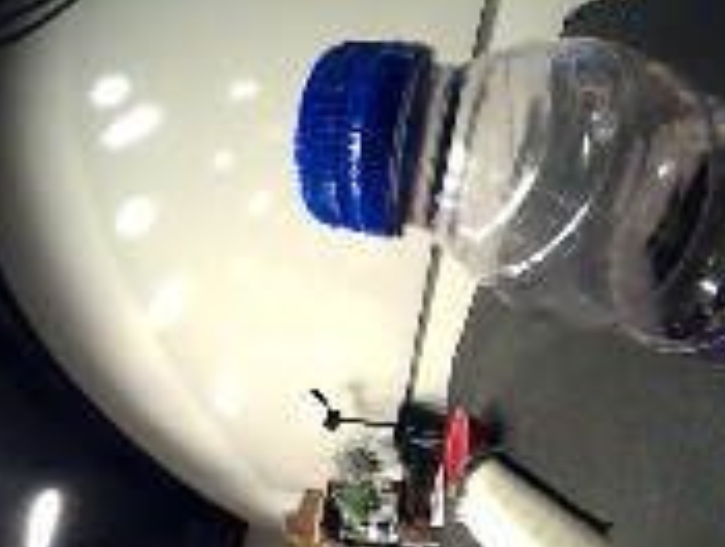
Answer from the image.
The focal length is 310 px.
Tell me the distance from the viewpoint to point x=263, y=308. Use a full sentence. Answer: Measured from the camera, point x=263, y=308 is 1.26 metres away.
Tell me the distance from the viewpoint to point x=176, y=453. Use a full sentence. Answer: Measured from the camera, point x=176, y=453 is 2.96 metres away.
Tell me the distance from the viewpoint to point x=693, y=520. Use a full sentence. Answer: Measured from the camera, point x=693, y=520 is 0.07 metres away.
Tell me the distance from the viewpoint to point x=275, y=482. Use a full sentence. Answer: Measured from the camera, point x=275, y=482 is 2.68 metres away.
Tell me the distance from the viewpoint to point x=188, y=466. Use a full sentence. Answer: Measured from the camera, point x=188, y=466 is 3.16 metres away.
Tell me the distance from the viewpoint to point x=163, y=482. Use a full sentence. Answer: Measured from the camera, point x=163, y=482 is 3.69 metres away.
How far are point x=693, y=520 and point x=263, y=308 from each other? Use a full sentence. Answer: The real-world distance between point x=693, y=520 and point x=263, y=308 is approximately 1.32 metres.
